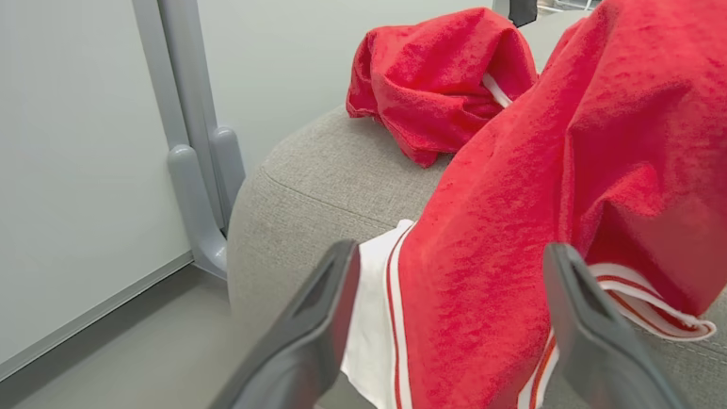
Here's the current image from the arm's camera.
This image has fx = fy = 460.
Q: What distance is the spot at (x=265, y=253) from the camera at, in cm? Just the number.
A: 42.0
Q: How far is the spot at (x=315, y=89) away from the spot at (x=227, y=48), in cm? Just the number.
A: 19.8
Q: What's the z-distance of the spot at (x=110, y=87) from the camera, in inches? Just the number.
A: 23.4
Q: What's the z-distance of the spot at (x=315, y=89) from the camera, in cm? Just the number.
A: 87.2
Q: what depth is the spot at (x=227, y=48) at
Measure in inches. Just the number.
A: 27.8
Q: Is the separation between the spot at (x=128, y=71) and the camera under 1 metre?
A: Yes
